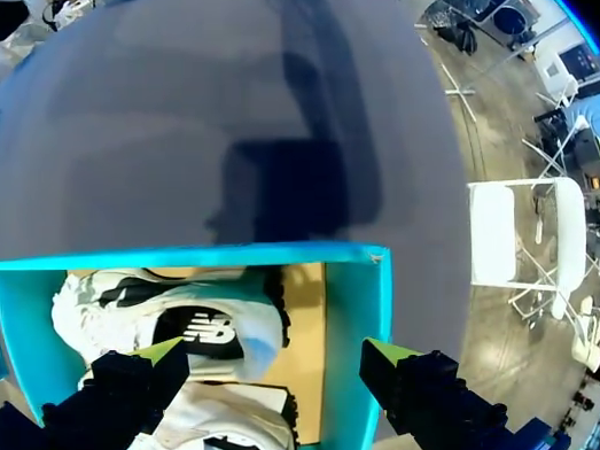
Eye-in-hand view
What's the depth of point x=94, y=125 in this frame, in centimeters? Digits only.
24.1

Checking: how far is point x=182, y=224 from my camera right now, in centimeters? Digits only.
25.2

Depth to point x=339, y=293, please. (in centimeters) Digits only.
21.5

Depth of point x=291, y=325 from the viewer, in centimeters? Digits only.
25.6

In this picture, how far from the camera is point x=163, y=319, in centimeters? Digits only.
15.9

